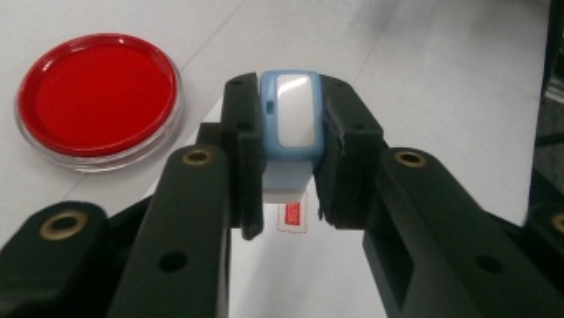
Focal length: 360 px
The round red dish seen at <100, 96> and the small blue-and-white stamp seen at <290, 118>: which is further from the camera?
The round red dish sits farther back.

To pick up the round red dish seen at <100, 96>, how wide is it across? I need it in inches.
Probably around 2.9 inches.

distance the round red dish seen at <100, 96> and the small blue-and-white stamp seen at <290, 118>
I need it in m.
0.121 meters or so.

